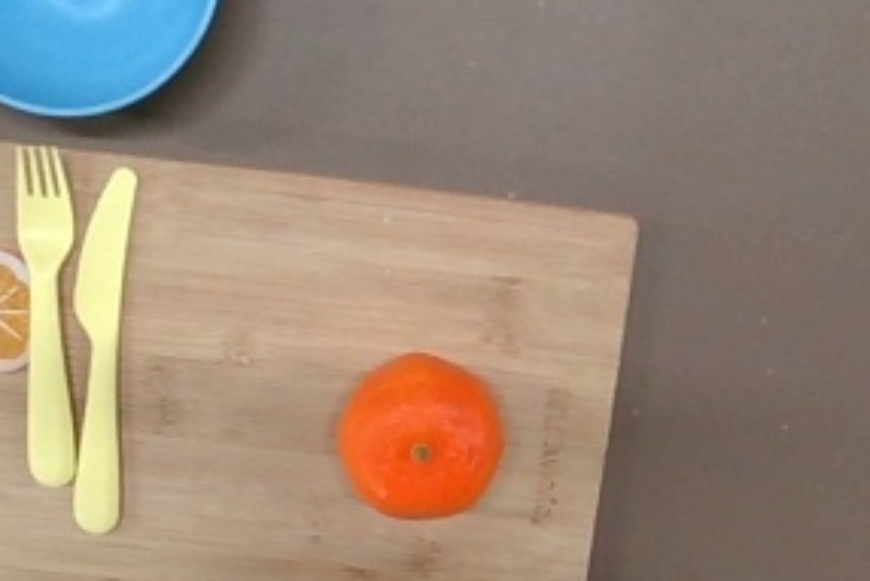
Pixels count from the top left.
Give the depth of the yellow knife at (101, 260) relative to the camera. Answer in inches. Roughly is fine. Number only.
21

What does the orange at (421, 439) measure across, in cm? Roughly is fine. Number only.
7

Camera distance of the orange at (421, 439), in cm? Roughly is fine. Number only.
50

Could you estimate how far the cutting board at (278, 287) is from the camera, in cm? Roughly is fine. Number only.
55

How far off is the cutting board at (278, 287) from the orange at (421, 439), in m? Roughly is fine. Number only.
0.11

